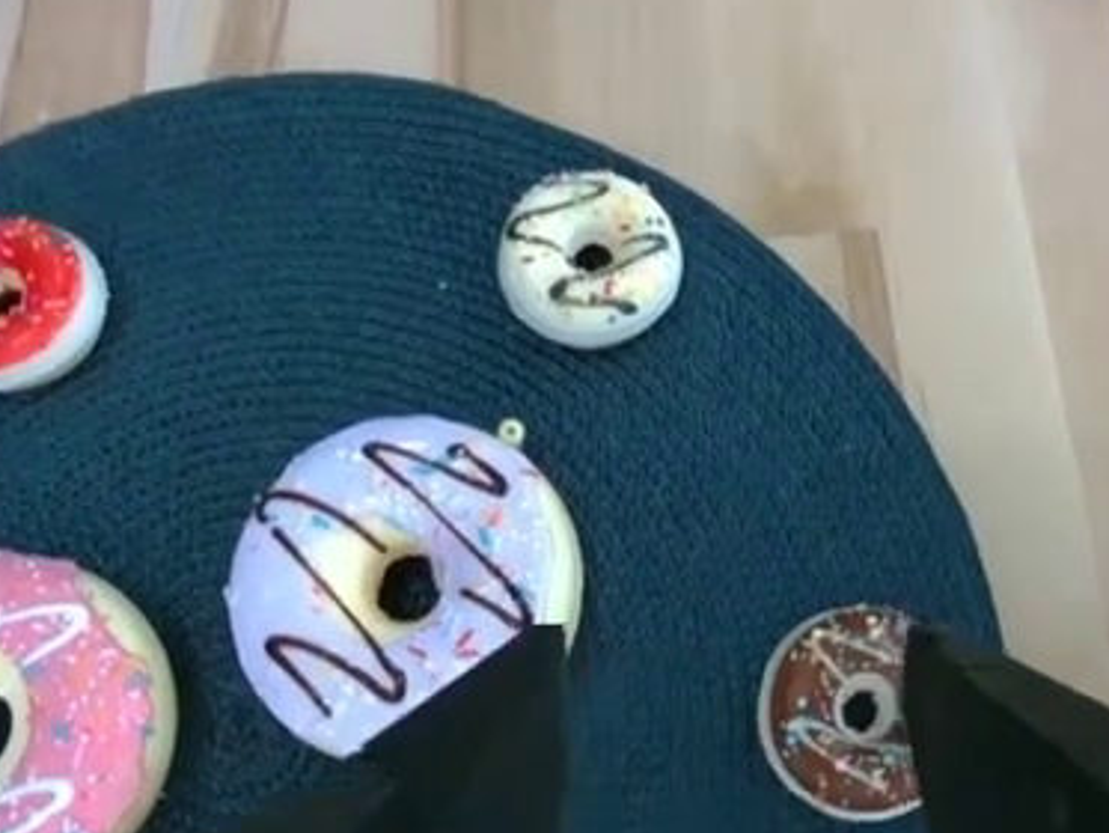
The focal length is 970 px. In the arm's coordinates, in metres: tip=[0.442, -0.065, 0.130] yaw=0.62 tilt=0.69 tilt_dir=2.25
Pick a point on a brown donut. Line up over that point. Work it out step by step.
Brown donut: pixel (848, 706)
Going straight down, the gripper lands at: (731, 768)
Error right in the image ≈ 0.027 m
Error up in the image ≈ 0.013 m
Image right, in the arm's axes = (cos(yaw), sin(yaw)) = (cos(0.62), sin(0.62)) = (0.814, 0.581)
Image up, in the arm's axes = (-sin(yaw), cos(yaw)) = (-0.581, 0.814)
Move = error right × image right + error up × image up = 0.027 × (0.814, 0.581) + 0.013 × (-0.581, 0.814) = (0.014, 0.026) m
Target = tip + move = (0.442, -0.065) + (0.014, 0.026) = (0.456, -0.039) m
Length of the move = √(0.014² + 0.026²) = 0.030 m
Lined up before moving (within 0.02 m)? 0.030 ≥ 0.02, so no
